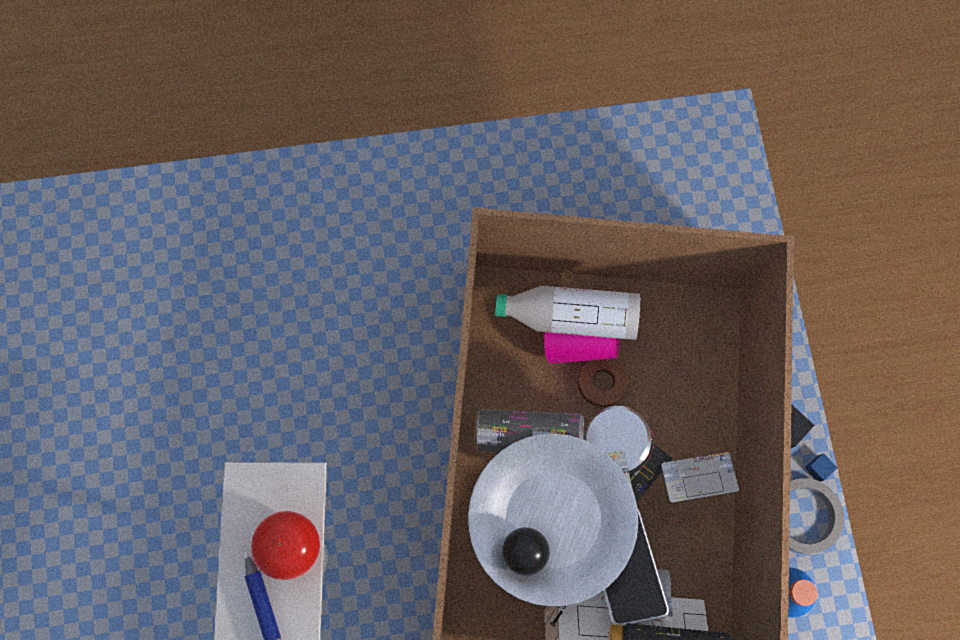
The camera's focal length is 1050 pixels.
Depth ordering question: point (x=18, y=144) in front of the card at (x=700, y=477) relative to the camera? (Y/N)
N.

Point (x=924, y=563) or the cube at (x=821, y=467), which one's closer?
cube at (x=821, y=467)

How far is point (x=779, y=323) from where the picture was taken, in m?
1.30

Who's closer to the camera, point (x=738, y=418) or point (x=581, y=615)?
point (x=581, y=615)

